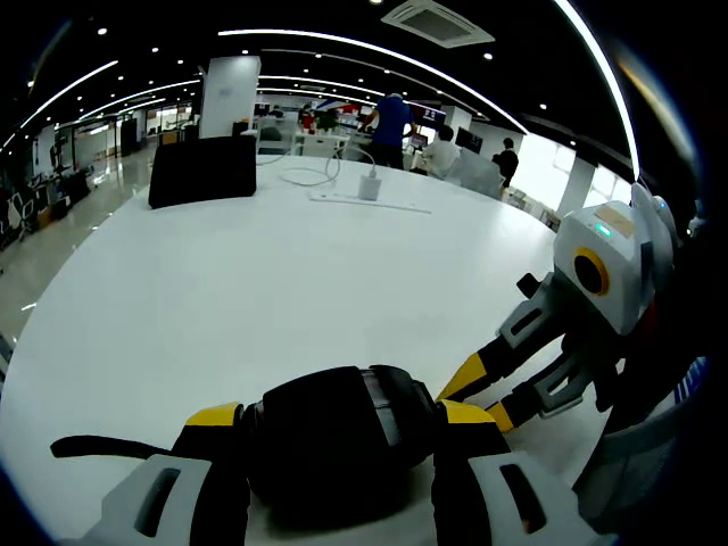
Q1. What's the range from the camera to the tape measure @ 331,461, in mm? Answer in a sentence.
A1. It's 58 mm away.

Q2. How far away does the spot at pixel 200,311 sit from the point where this was shot, in mm? Tell me briefly.
A2. Estimated at 189 mm.

Q3. The tape measure @ 331,461 is how far from the spot at pixel 270,98, in mm? Tell me briefly.
A3. Looks like 7082 mm.

Q4. What distance is there between the spot at pixel 458,328 and the spot at pixel 358,307, in mm? Answer in a sentence.
A4. The distance is about 110 mm.

Q5. Please tell me the depth of the spot at pixel 358,307 as seen from the camera. Use mm. Answer in a sentence.
A5. I'd estimate 235 mm.

Q6. 3000 mm: is the spot at pixel 539,182 farther than that from the camera? (yes/no)
A6. yes

Q7. Does the camera see the spot at pixel 270,98 from a shorter distance than the spot at pixel 253,99? (yes/no)
A7. no

Q8. What's the depth to the spot at pixel 232,289, in mm? Answer in a sentence.
A8. The camera is 219 mm from the spot at pixel 232,289.

